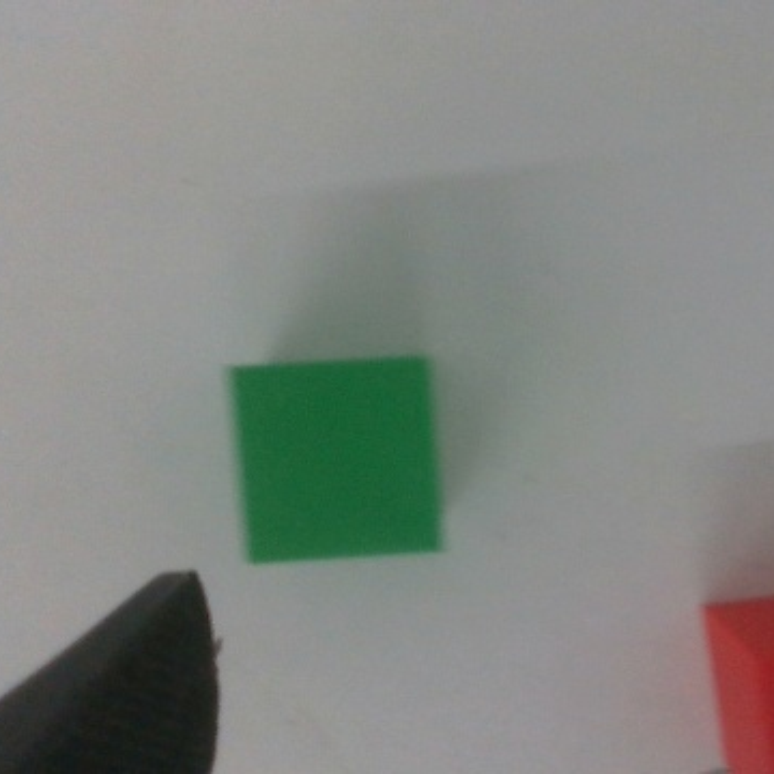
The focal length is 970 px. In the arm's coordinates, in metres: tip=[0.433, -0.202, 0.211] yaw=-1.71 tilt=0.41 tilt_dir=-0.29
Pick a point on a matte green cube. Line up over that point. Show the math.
Matte green cube: pixel (336, 418)
Spot straight below the gripper: (474, 503)
Gap right in the picture ≈ -0.035 m
Gap up in the picture ≈ 0.026 m
Picture right, in the arm's axes = (cos(yaw), sin(yaw)) = (cos(-1.71), sin(-1.71)) = (-0.139, -0.990)
Picture up, in the arm's axes = (-sin(yaw), cos(yaw)) = (0.990, -0.139)
Move = gap right × picture right + gap up × picture up = -0.035 × (-0.139, -0.990) + 0.026 × (0.990, -0.139) = (0.031, 0.031) m
Goal = tip + move = (0.433, -0.202) + (0.031, 0.031) = (0.464, -0.171) m
Distance to move = √(0.031² + 0.031²) = 0.044 m
Lined up before the move (within 0.02 m)? 0.044 ≥ 0.02, so no
